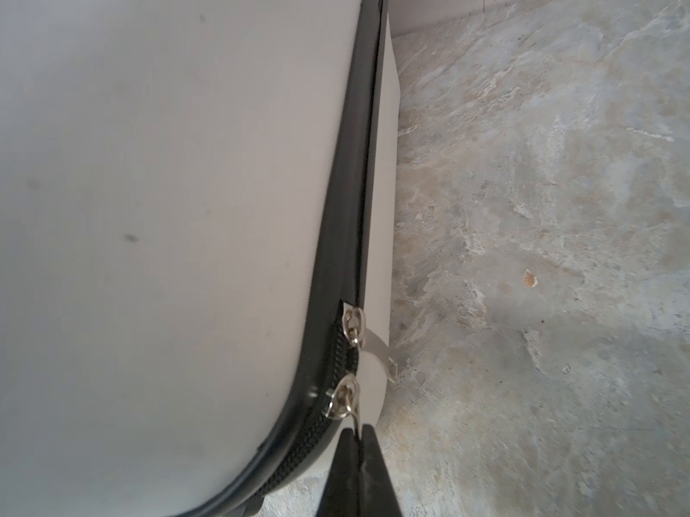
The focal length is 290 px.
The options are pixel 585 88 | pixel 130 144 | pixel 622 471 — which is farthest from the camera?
pixel 585 88

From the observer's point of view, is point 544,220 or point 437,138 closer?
point 544,220

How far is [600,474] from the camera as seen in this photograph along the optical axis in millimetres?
132

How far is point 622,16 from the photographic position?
0.843 ft

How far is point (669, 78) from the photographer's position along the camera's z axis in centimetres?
21.3

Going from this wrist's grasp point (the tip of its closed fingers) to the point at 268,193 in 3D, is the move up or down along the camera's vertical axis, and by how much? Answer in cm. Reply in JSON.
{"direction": "up", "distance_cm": 7.1}

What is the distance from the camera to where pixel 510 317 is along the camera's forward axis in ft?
0.593

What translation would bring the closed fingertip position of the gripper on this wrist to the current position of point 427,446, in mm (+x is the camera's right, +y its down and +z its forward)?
(49, 49, 75)

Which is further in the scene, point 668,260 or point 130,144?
point 668,260

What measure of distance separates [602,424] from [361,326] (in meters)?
0.143

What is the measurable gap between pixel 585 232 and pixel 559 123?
0.096m

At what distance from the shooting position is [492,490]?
145 millimetres

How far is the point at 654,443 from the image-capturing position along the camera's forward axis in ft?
0.427

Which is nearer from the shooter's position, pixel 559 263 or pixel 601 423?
pixel 601 423

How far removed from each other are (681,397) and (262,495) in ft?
0.644

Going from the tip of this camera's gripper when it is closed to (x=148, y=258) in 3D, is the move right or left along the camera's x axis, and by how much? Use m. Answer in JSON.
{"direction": "left", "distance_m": 0.034}

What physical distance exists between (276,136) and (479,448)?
0.584 feet

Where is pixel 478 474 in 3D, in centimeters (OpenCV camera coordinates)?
(7.3, 11.1, 15.0)

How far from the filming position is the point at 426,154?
274mm

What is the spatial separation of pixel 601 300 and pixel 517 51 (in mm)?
243

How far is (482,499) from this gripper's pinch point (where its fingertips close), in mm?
110

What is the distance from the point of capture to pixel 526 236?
7.92 inches

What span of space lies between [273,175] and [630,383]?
0.197 m

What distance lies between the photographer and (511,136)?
0.245 meters

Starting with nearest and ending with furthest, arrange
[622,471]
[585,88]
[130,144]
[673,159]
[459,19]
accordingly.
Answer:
[130,144] < [622,471] < [673,159] < [585,88] < [459,19]

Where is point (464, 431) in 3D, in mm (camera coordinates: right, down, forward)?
(70, 95, 162)

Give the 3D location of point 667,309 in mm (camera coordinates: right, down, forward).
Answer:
(175, 26, 152)
